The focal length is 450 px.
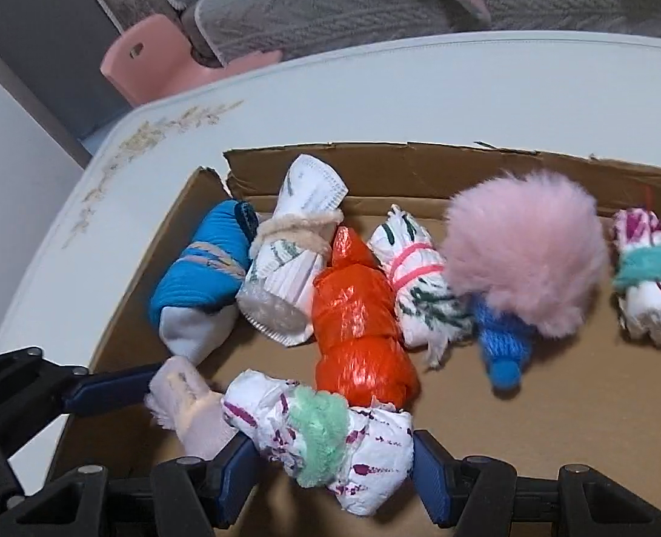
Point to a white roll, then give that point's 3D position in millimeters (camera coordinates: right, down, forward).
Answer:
(331, 439), at (0, 46, 115)

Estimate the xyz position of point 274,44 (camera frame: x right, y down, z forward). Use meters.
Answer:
(-0.134, -0.548, 0.988)

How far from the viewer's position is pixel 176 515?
0.215ft

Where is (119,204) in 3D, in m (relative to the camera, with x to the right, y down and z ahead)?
(-0.191, -0.063, 0.375)

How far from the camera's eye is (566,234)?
5.66 inches

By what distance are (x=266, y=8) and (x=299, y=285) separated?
3.131 feet

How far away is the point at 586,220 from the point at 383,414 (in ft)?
0.331

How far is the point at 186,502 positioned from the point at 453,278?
0.131 metres

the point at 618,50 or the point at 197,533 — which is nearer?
the point at 197,533

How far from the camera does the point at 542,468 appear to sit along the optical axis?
0.474 feet

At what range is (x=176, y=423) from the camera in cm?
17.5

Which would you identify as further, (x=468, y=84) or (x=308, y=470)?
(x=468, y=84)

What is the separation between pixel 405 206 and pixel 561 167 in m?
0.084

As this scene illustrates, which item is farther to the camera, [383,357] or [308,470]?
[383,357]

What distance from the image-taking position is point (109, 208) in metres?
0.379

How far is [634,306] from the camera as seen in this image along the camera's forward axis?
5.62 inches

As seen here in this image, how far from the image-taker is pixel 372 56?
1.164 feet

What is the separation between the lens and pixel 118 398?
6.95 inches
